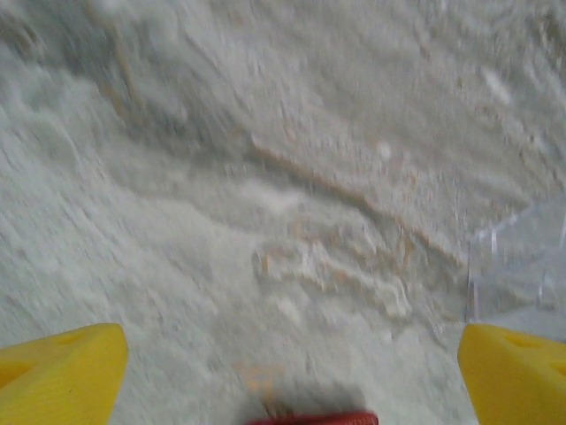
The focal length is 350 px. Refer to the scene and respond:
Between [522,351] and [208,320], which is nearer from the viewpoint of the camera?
[522,351]

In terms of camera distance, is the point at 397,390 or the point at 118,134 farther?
the point at 397,390

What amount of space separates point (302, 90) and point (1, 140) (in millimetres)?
158

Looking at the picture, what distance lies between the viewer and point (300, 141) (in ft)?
0.678

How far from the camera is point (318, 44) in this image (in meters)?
0.218

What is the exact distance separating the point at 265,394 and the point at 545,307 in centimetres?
20.7

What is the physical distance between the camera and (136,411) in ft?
0.545

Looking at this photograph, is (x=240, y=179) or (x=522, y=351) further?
(x=240, y=179)

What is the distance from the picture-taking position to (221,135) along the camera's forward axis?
19.4cm

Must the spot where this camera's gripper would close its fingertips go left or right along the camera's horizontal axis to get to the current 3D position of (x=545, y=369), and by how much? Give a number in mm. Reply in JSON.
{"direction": "right", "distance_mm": 47}

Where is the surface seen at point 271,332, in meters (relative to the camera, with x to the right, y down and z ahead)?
(-0.008, 0.065, 0.189)

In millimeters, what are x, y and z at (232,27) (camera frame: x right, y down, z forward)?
(-32, -109, 203)

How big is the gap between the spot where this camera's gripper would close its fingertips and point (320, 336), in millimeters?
111

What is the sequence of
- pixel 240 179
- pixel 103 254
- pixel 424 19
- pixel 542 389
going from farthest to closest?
pixel 424 19 → pixel 240 179 → pixel 103 254 → pixel 542 389

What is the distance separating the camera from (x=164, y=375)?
171 millimetres

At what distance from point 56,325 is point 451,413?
0.229 m

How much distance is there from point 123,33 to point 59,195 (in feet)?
0.303

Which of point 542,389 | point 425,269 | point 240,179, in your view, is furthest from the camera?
point 425,269

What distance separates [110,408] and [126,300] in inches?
3.57

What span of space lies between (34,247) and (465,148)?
0.868ft

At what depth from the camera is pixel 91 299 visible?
0.546 feet

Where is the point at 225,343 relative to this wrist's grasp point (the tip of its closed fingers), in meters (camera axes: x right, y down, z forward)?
(-0.033, 0.034, 0.089)

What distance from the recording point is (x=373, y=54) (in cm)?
22.9

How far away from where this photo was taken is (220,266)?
185 mm

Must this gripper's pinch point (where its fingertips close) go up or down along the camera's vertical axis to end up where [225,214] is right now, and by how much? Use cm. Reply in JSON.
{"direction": "up", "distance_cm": 3.4}

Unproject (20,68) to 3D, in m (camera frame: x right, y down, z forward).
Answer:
(-0.131, -0.071, 0.169)

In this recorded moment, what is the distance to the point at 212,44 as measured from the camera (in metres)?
0.198
